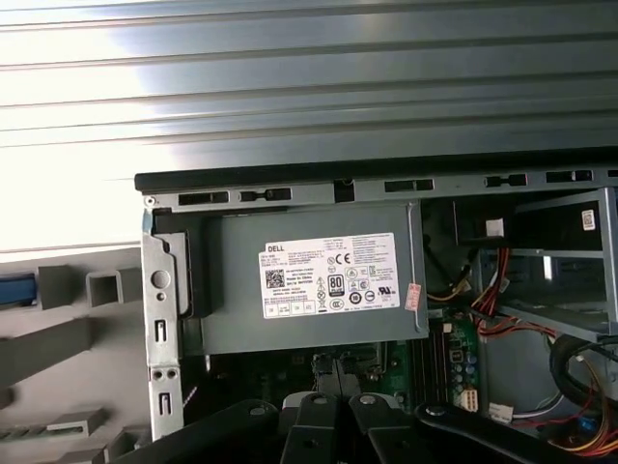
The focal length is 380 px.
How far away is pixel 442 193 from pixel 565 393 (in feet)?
0.814

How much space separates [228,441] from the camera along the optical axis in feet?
0.315

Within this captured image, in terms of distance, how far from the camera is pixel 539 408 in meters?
0.362

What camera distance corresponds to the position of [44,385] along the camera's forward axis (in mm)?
357

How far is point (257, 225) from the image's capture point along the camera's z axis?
0.215 m

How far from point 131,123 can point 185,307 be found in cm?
25.2

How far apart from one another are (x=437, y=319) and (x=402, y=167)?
19.8 cm

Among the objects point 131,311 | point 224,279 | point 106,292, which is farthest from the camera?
point 131,311

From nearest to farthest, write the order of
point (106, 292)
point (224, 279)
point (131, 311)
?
point (224, 279), point (106, 292), point (131, 311)

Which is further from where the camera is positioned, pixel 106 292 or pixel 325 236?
pixel 106 292

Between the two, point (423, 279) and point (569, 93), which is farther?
point (569, 93)

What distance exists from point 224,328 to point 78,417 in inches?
9.38

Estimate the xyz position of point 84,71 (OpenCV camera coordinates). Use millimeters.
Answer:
(-221, -163, 372)

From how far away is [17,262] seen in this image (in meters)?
0.364

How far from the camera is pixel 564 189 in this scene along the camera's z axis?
214 mm

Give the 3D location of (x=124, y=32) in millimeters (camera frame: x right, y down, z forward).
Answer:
(-183, -202, 374)

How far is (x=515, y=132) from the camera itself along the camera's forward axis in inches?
14.98

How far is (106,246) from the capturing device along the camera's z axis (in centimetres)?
36.9

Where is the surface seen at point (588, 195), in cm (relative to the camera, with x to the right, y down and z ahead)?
(17.1, -2.5, 23.1)

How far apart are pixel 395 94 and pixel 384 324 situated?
25.4 centimetres

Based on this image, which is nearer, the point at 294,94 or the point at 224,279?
the point at 224,279

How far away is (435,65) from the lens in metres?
0.380

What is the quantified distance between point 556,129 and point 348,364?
363 mm
